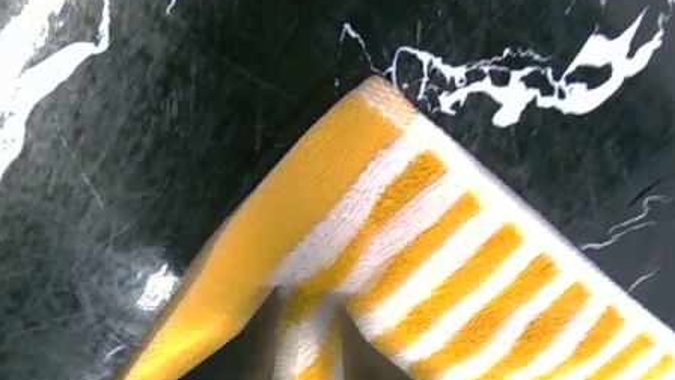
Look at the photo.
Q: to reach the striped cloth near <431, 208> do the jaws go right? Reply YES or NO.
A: YES
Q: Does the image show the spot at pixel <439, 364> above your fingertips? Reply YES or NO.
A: NO
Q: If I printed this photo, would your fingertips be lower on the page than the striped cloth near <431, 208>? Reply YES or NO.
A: YES
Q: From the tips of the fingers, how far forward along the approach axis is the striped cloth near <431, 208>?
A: About 1.4 cm
